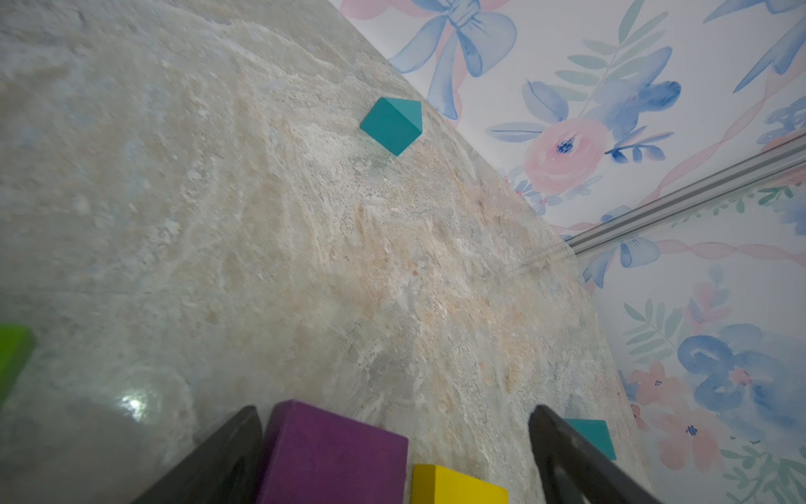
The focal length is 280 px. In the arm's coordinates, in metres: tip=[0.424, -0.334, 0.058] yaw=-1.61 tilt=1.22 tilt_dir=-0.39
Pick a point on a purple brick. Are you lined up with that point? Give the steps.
Purple brick: pixel (337, 460)
Going straight down, the gripper lands at: (348, 424)
Offset right in the image ≈ -0.004 m
Offset up in the image ≈ -0.012 m
Image right, in the arm's axes = (cos(yaw), sin(yaw)) = (cos(-1.61), sin(-1.61)) = (-0.039, -0.999)
Image up, in the arm's axes = (-sin(yaw), cos(yaw)) = (0.999, -0.039)
Move = offset right × image right + offset up × image up = -0.004 × (-0.039, -0.999) + (-0.012) × (0.999, -0.039) = (-0.012, 0.004) m
Target = tip + move = (0.424, -0.334) + (-0.012, 0.004) = (0.412, -0.330) m
Distance to move = √((-0.012)² + 0.004²) = 0.013 m
Lined up (within 0.02 m)? 0.013 < 0.02, so yes
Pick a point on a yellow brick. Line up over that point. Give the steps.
Yellow brick: pixel (440, 485)
Going straight down, the gripper lands at: (348, 424)
Offset right in the image ≈ 0.053 m
Offset up in the image ≈ -0.020 m
Image right, in the arm's axes = (cos(yaw), sin(yaw)) = (cos(-1.61), sin(-1.61)) = (-0.039, -0.999)
Image up, in the arm's axes = (-sin(yaw), cos(yaw)) = (0.999, -0.039)
Move = offset right × image right + offset up × image up = 0.053 × (-0.039, -0.999) + (-0.020) × (0.999, -0.039) = (-0.022, -0.052) m
Target = tip + move = (0.424, -0.334) + (-0.022, -0.052) = (0.402, -0.386) m
Distance to move = √((-0.022)² + (-0.052)²) = 0.056 m
Lined up already (within 0.02 m)? 0.056 ≥ 0.02, so no
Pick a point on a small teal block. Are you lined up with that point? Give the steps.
Small teal block: pixel (393, 121)
Going straight down, the gripper lands at: (348, 424)
Offset right in the image ≈ 0.008 m
Offset up in the image ≈ 0.188 m
Image right, in the arm's axes = (cos(yaw), sin(yaw)) = (cos(-1.61), sin(-1.61)) = (-0.039, -0.999)
Image up, in the arm's axes = (-sin(yaw), cos(yaw)) = (0.999, -0.039)
Move = offset right × image right + offset up × image up = 0.008 × (-0.039, -0.999) + 0.188 × (0.999, -0.039) = (0.188, -0.015) m
Target = tip + move = (0.424, -0.334) + (0.188, -0.015) = (0.612, -0.349) m
Distance to move = √(0.188² + (-0.015)²) = 0.189 m
Lined up (within 0.02 m)? 0.189 ≥ 0.02, so no
